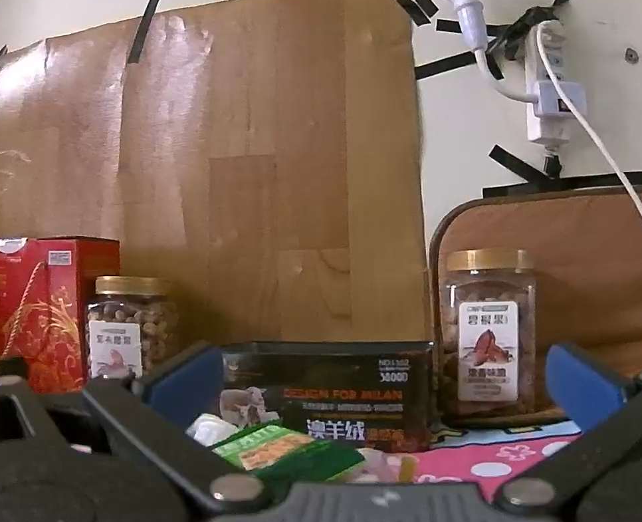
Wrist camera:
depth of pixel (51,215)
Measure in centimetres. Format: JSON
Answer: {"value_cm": 66}
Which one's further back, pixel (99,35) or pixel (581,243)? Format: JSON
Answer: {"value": "pixel (99,35)"}
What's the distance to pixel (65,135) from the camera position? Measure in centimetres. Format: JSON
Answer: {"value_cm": 66}
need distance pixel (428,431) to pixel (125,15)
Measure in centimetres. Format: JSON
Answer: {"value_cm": 70}
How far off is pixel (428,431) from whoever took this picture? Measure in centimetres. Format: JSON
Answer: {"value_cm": 37}
